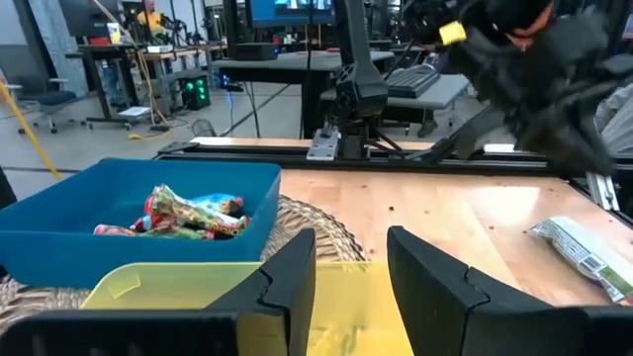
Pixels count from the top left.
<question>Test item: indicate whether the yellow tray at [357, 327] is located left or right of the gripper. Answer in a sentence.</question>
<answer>Horizontally, the yellow tray at [357, 327] is offset from the gripper to the right.</answer>
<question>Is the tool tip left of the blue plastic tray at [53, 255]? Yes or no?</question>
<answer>No</answer>
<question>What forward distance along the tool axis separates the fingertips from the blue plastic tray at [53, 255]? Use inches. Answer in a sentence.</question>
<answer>The axial distance from the jaws to the blue plastic tray at [53, 255] is 6.0 inches.</answer>
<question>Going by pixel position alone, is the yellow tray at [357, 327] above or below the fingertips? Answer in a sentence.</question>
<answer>In the image, the yellow tray at [357, 327] is below the fingertips.</answer>
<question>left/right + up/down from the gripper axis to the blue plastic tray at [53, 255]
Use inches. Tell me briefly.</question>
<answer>Shift 10.0 inches to the left and 4.2 inches down.</answer>
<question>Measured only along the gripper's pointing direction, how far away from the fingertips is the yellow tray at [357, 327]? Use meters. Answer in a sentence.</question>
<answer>The forward distance from the fingertips along the gripper's pointing direction to the yellow tray at [357, 327] is 0.117 meters.</answer>
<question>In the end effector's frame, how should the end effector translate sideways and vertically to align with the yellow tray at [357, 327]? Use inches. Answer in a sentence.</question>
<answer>Move the gripper 0.9 inches to the right and 6.1 inches down.</answer>
